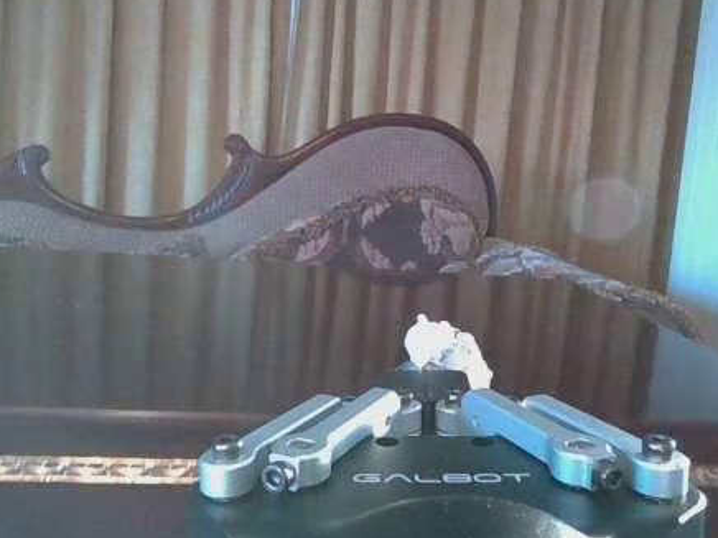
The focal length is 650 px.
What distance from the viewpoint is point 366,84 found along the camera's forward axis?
2.443 m

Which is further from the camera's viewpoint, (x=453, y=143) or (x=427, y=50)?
(x=427, y=50)

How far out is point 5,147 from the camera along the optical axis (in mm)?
2312

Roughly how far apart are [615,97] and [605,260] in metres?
0.672

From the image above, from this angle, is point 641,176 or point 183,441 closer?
point 183,441

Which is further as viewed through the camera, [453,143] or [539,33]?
[539,33]

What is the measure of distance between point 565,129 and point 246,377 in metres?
2.415

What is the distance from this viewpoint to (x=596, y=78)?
2.493 metres

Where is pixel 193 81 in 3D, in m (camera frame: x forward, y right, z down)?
(2.346, -0.604, -0.690)

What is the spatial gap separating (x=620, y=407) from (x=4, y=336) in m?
0.407

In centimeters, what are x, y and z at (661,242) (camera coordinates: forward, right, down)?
(259.4, 124.8, -10.9)

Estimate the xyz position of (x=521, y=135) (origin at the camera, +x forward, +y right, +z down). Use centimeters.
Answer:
(253.5, 65.3, -53.8)

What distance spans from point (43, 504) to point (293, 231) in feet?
4.549

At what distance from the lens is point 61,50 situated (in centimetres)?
227.1

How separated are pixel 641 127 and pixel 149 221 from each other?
1.956 meters

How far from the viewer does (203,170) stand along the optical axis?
7.920 ft

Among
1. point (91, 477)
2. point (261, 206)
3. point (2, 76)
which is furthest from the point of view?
point (2, 76)

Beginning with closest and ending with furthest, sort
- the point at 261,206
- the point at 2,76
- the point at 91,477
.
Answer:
the point at 91,477 < the point at 261,206 < the point at 2,76

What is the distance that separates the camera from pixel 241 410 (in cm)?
36.1

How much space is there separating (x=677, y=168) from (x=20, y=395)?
2.669 m

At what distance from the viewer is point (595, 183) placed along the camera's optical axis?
2583mm

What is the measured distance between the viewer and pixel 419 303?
0.634 metres

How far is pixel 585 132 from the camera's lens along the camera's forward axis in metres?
2.519
